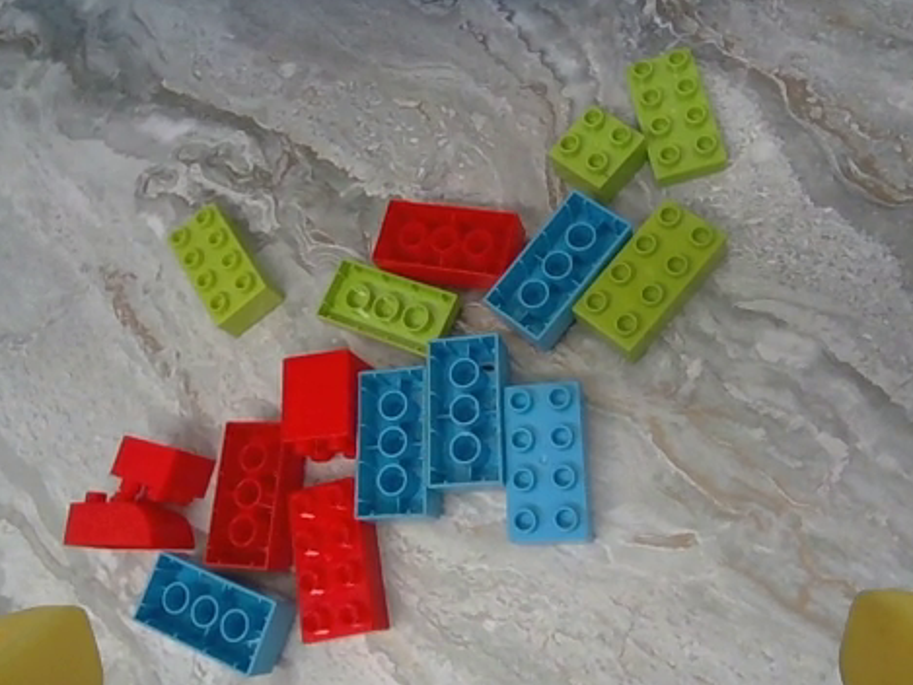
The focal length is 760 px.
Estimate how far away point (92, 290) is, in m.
0.423
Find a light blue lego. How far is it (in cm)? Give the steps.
Location: (544, 415)
Edge pixels: (540, 385), (551, 544)
Apparent span = √((551 - 540)² + (544 - 385)²) = 159 px
Real span ≈ 6.3 cm
Depth = focal length · real span / apparent span = 760 · 6.3 / 159 = 30.1 cm
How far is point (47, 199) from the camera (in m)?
0.456
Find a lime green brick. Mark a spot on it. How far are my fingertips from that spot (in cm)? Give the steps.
Where the fingertips would meet: at (470, 635), depth ≈ 9.3 cm
Lime green brick: at (674, 250), depth ≈ 31.5 cm
Forward = object depth - fingertip depth = 31.5 - 9.3 = 22.2 cm
Right of the fingertips ≈ 8.7 cm
Down from the fingertips ≈ -7.6 cm
Total distance = √(forward² + right² + down²) = √(22.2² + 8.7² + (-7.6)²) = 25.0 cm
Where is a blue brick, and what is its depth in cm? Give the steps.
Location: (583, 238)
Edge pixels: (515, 326), (608, 209)
Apparent span = √((608 - 515)² + (326 - 209)²) = 149 px
Real span ≈ 6.5 cm
Depth = focal length · real span / apparent span = 760 · 6.5 / 149 = 33.2 cm
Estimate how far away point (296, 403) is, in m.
0.328
